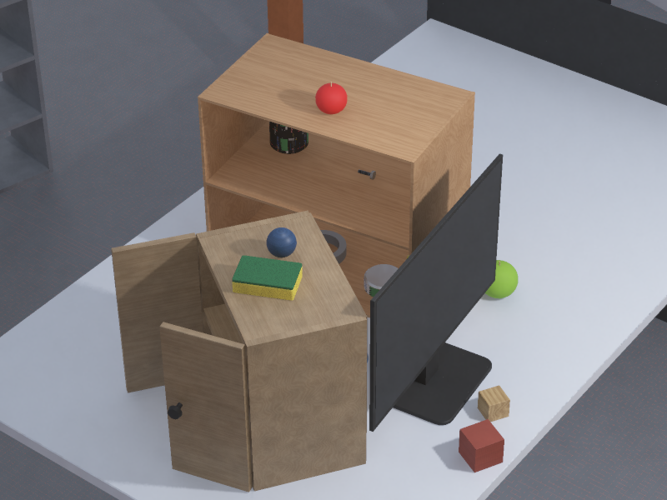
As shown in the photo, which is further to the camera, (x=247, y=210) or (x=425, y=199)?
(x=247, y=210)

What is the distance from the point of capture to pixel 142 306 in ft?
11.351

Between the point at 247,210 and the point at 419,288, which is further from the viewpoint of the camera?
the point at 247,210

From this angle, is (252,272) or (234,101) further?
(234,101)

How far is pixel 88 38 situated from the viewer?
590.7 cm

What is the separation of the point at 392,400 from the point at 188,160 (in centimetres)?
209.4

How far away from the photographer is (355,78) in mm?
3695

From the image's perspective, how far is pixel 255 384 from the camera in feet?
10.520

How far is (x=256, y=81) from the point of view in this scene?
369.0 cm

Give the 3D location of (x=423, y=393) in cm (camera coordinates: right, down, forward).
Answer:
(17.9, 28.8, 356.5)

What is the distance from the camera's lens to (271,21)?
5292 millimetres

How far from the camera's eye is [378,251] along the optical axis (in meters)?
3.932

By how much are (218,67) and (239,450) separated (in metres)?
2.644

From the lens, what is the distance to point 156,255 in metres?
3.394

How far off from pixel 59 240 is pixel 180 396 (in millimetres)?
1867

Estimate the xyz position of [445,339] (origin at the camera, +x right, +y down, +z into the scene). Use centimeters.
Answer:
(22.5, 18.0, 357.5)

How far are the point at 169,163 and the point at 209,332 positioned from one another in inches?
73.63
